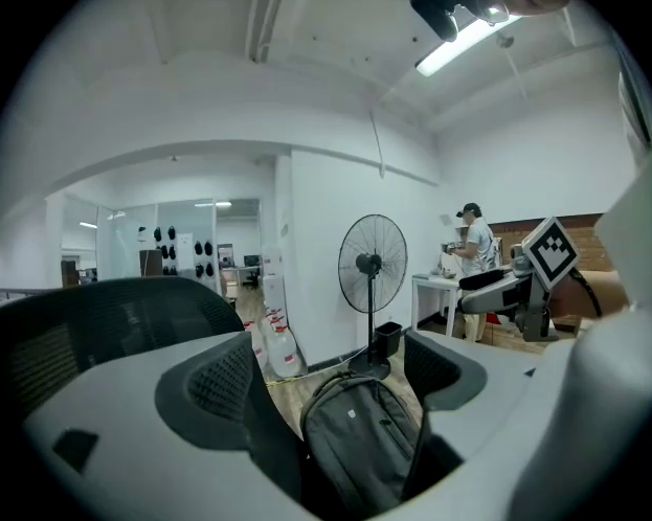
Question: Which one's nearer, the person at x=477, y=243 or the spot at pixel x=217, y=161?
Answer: The person at x=477, y=243 is nearer the lens.

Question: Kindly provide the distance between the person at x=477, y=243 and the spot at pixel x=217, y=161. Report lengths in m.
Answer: They're about 4.23 m apart.

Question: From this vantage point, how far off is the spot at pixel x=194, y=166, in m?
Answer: It's roughly 2.30 m from the lens.

